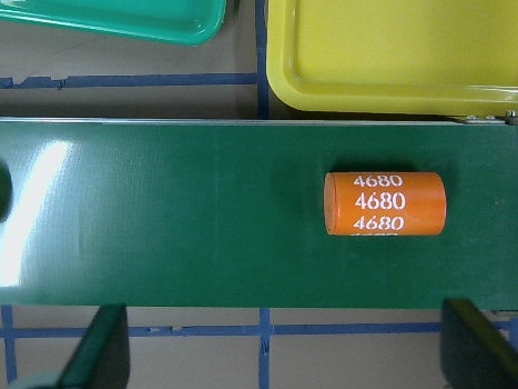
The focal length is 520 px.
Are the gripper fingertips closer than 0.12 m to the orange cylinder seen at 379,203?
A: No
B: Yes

A

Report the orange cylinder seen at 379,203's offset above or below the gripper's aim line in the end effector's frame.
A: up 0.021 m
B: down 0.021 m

B

